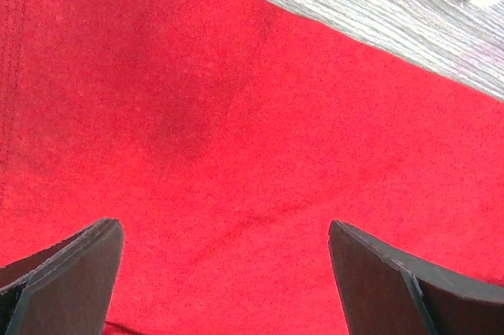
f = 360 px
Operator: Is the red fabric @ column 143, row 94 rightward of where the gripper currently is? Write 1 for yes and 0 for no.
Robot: 0
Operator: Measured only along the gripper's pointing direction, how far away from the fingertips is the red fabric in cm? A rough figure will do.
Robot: 8 centimeters
